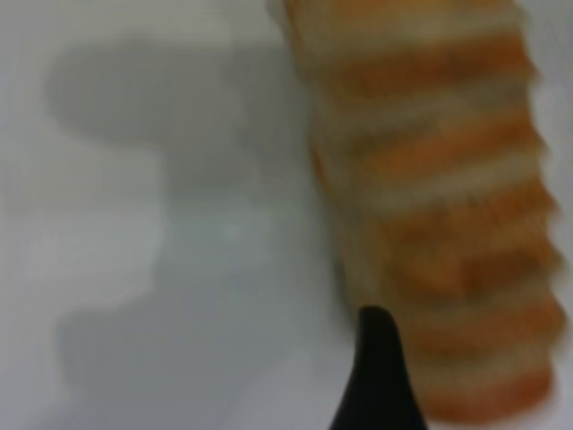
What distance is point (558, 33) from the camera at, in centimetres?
Approx. 18.8 centimetres
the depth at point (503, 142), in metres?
Approx. 0.146 metres
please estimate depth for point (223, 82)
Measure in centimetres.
Approx. 17.0 centimetres
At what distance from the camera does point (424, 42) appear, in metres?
Approx. 0.140 metres
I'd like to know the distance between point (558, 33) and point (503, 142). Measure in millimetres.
Approx. 70 millimetres
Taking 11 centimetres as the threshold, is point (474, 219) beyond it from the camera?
Yes
